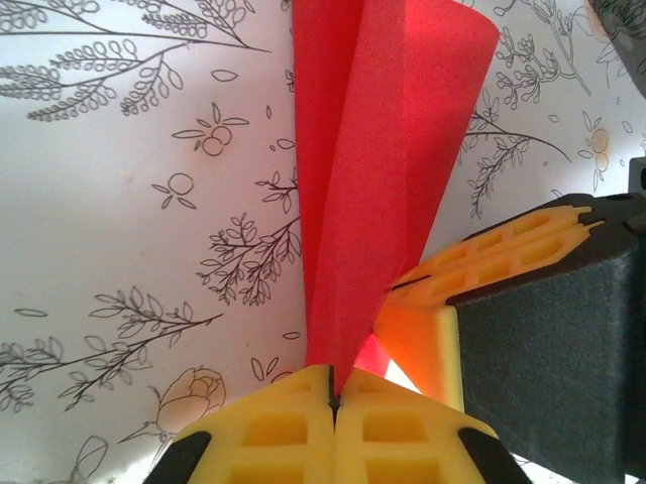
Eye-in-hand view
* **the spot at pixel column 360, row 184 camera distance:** 9.0 centimeters.
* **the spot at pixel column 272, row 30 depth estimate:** 10.7 centimeters.
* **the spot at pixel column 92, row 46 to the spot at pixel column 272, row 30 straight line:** 4.5 centimeters.
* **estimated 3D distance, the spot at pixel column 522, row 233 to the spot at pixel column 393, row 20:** 6.4 centimeters.
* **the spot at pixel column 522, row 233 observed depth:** 10.6 centimeters.
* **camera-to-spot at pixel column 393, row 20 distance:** 9.0 centimeters.
